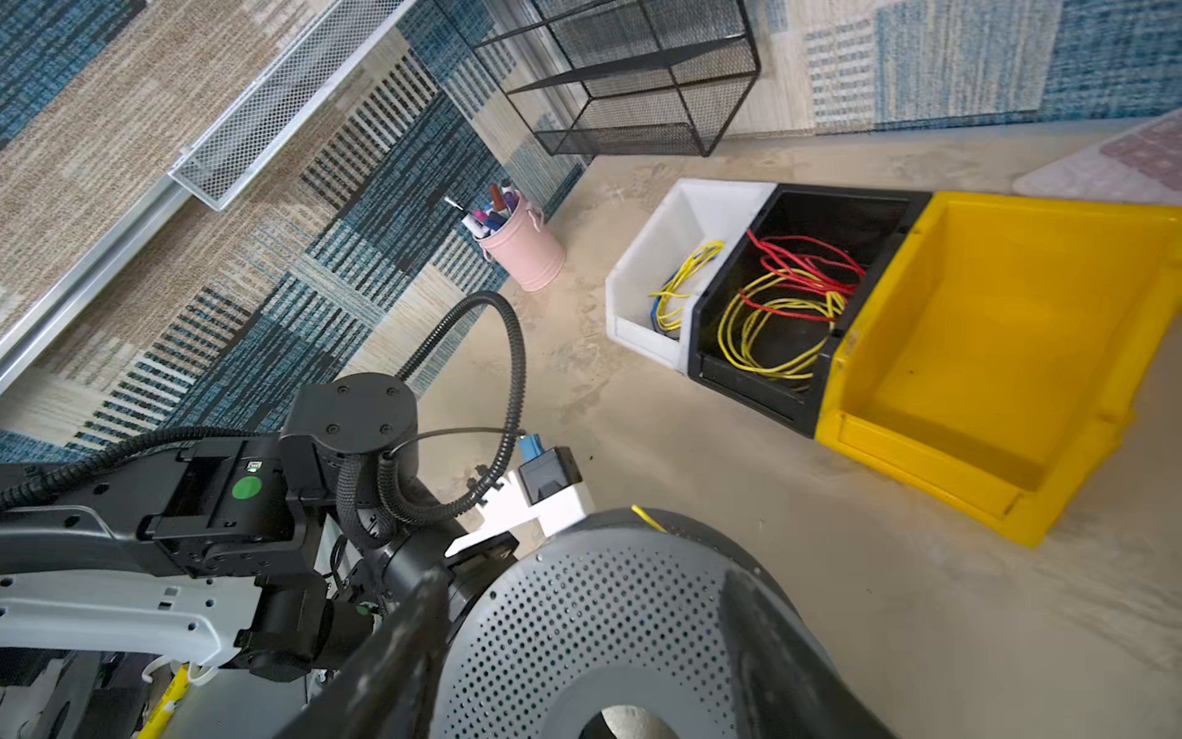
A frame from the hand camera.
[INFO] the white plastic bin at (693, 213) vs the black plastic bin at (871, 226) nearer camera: the black plastic bin
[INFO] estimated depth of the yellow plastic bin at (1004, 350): 0.294 meters
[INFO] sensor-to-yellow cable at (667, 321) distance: 0.476 meters
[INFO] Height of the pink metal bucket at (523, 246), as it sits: 0.106 meters
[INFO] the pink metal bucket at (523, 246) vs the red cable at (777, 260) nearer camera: the red cable
